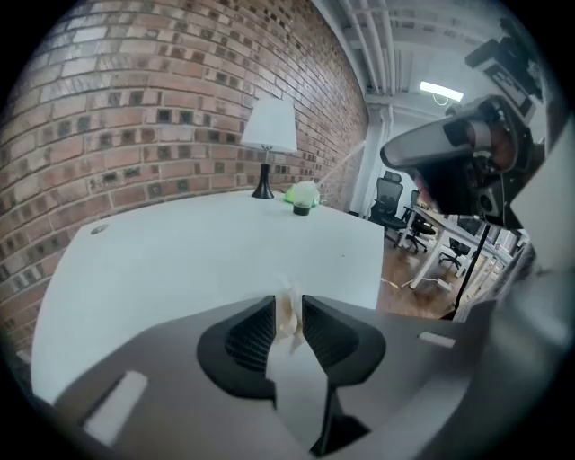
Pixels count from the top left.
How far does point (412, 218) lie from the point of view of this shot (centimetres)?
167.2
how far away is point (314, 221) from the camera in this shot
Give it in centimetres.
38.0
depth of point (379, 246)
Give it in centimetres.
29.3
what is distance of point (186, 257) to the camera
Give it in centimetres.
18.1
